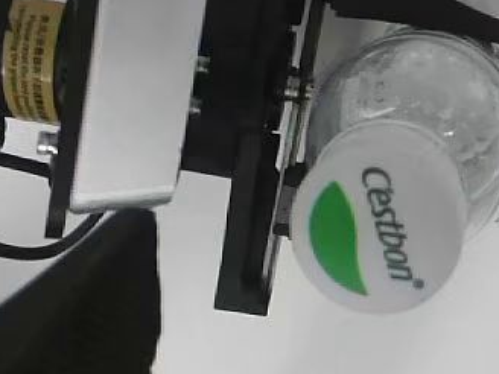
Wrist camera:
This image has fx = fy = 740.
### Gripper-to-bottle seen at (414,146) alignment offset, please.
Right: 11 millimeters; up: 12 millimeters.

### Estimate the gripper-frame move that brings the fingertips to the cap seen at (381,207).
Right: 5 millimeters; up: 4 millimeters; forward: 9 millimeters.

### Robot, how far forward along the gripper's pointing direction is the bottle seen at (414,146) from your fingertips?
17 millimeters.

